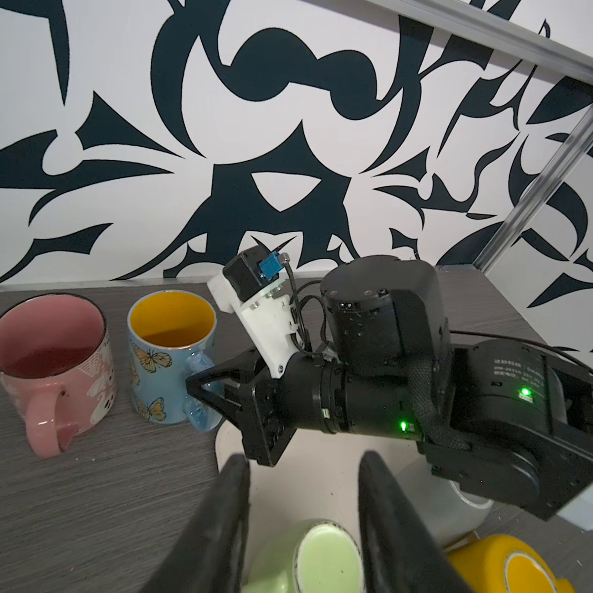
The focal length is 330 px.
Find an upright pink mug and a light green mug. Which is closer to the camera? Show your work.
Upright pink mug: pixel (50, 349), depth ≈ 33.5 cm
Light green mug: pixel (322, 559), depth ≈ 24.7 cm
Depths: 24.7 < 33.5
Answer: light green mug
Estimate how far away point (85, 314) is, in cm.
32.5
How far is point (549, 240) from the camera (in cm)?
75.1
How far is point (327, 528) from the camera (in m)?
0.261
